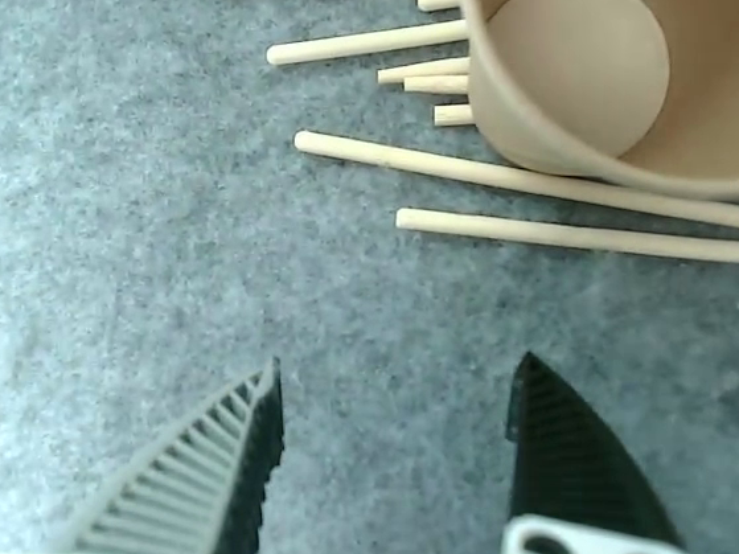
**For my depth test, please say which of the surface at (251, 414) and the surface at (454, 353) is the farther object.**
surface at (454, 353)

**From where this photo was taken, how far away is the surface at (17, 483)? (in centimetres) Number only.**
15.7

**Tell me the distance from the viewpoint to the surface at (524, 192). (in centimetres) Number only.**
17.0

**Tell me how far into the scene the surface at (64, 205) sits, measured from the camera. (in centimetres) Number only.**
17.6

